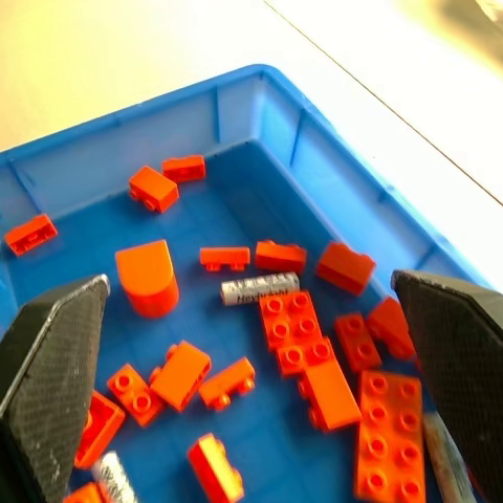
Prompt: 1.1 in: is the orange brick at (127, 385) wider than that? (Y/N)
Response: N

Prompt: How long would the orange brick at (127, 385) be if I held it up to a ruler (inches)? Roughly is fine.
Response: 1 in

